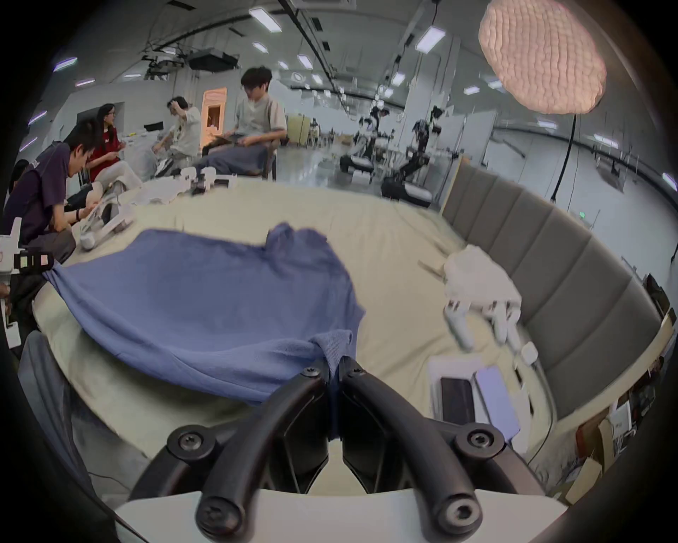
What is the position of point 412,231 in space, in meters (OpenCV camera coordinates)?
(0.288, -0.161, 0.750)

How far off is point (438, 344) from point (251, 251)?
0.472 meters

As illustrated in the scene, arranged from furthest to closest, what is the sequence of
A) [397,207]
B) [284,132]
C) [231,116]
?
[231,116]
[284,132]
[397,207]

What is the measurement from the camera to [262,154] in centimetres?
126.0

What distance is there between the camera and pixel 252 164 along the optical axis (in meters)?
1.234

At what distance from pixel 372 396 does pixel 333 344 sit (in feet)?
0.163

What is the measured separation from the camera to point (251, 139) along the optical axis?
1147 mm

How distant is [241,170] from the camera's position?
119.2 centimetres

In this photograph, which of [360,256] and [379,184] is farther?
[379,184]

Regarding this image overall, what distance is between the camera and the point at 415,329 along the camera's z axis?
0.377 metres

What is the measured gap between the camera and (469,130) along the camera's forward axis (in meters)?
2.059

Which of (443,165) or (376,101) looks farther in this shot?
(376,101)

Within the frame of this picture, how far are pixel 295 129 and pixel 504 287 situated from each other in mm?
7528

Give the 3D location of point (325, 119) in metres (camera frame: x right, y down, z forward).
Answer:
(-0.482, -5.160, 5.510)

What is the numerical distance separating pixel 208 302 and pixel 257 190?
67.9 cm

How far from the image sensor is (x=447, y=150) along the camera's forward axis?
2348mm

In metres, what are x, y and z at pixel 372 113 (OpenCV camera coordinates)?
(0.656, -3.118, 3.110)

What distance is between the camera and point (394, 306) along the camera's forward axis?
41.6 cm

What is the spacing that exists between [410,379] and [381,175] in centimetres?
411.9

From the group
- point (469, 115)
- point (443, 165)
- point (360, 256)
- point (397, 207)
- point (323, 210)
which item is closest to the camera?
point (360, 256)

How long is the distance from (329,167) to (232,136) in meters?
3.187

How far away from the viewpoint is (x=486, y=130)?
1.651 metres

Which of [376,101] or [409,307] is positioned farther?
[376,101]
